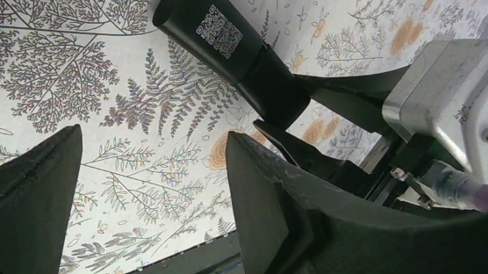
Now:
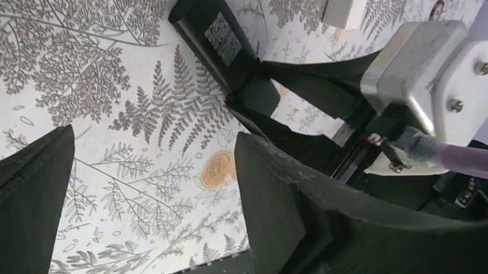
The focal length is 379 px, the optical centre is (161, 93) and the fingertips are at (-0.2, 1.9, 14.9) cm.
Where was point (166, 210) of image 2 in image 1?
[174, 194]
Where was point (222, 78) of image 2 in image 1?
[222, 69]
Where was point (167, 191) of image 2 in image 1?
[173, 177]
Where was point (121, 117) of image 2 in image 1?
[113, 112]
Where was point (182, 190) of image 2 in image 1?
[190, 173]
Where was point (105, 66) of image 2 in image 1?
[87, 63]
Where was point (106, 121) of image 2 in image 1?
[96, 119]
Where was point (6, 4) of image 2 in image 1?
out of view
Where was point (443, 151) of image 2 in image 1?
[476, 192]
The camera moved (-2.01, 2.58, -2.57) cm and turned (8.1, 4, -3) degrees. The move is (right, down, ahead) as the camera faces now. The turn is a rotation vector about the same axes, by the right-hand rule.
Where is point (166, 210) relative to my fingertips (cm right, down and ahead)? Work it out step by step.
Same point in image 1: (174, 194)
Lens distortion: small
Without the rotation = (174, 194) rotated by (-8.1, -4, 3) degrees = (140, 254)
Parallax in y = 254 - 210 = 44 px
Pixels from centre = 254 - 93 = 161 px
Depth = (focal length * move down - pixels from centre * move ahead) / parallax = (379 * 2.58 - 161 * (-2.57)) / 44 = (977.82 - (-413.77)) / 44 = 1391.59 / 44 = 31.6 cm
Right of the camera = (x - centre x) * depth / focal length = (166 - 161) * 31.6 / 379 = 0.4 cm
Down from the camera = (y - centre y) * depth / focal length = (210 - 93) * 31.6 / 379 = 9.8 cm
Offset = (right, down, depth) - fingertips = (0.4, 9.8, 31.6) - (-0.2, 1.9, 14.9) = (0.6, 7.9, 16.7) cm
Between the fingers? no
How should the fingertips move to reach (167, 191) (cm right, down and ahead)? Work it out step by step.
Same point in image 1: (173, 177)
Lens distortion: small
Without the rotation = (173, 177) rotated by (-8.1, -4, 3) degrees = (140, 235)
Parallax in y = 235 - 191 = 44 px
Pixels from centre = 235 - 93 = 142 px
Depth = (focal length * move down - pixels from centre * move ahead) / parallax = (379 * 2.58 - 142 * (-2.57)) / 44 = (977.82 - (-364.94)) / 44 = 1342.76 / 44 = 30.5 cm
Right of the camera = (x - centre x) * depth / focal length = (167 - 161) * 30.5 / 379 = 0.5 cm
Down from the camera = (y - centre y) * depth / focal length = (191 - 93) * 30.5 / 379 = 7.9 cm
Offset = (right, down, depth) - fingertips = (0.5, 7.9, 30.5) - (-0.2, 1.9, 14.9) = (0.7, 6.0, 15.6) cm
Between the fingers? no
